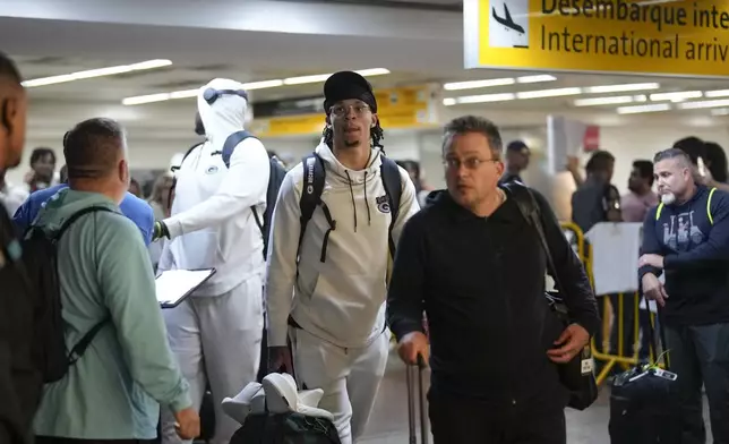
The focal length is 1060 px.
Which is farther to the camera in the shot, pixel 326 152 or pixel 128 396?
pixel 326 152

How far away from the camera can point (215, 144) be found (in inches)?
233

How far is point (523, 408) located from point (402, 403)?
5351 millimetres

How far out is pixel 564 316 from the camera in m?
4.06

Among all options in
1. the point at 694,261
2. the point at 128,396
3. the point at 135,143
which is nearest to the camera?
the point at 128,396

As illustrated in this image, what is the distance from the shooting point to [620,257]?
9.64 meters

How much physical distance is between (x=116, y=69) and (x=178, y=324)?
10737mm

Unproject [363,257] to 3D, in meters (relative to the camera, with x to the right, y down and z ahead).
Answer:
(0.00, 0.16, 4.71)

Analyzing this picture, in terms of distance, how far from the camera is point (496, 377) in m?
3.80

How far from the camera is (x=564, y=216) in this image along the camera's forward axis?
43.1ft

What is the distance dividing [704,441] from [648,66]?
2303 mm

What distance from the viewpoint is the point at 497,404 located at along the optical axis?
381 centimetres

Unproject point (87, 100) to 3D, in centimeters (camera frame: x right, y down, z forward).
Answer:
(-544, -239, 2091)

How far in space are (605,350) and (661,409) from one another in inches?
188

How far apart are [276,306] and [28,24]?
14.7ft

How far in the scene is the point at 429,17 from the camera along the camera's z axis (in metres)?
9.16

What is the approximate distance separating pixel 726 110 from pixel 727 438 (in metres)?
20.2

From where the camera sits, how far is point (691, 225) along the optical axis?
6.21 metres

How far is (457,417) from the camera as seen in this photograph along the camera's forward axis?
152 inches

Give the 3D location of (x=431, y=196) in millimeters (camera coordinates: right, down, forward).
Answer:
(256, -97, 4047)

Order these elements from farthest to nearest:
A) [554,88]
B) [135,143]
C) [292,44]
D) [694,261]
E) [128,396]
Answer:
[135,143] > [554,88] > [292,44] > [694,261] > [128,396]

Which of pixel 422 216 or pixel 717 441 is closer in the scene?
pixel 422 216

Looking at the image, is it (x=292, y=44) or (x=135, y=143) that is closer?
(x=292, y=44)
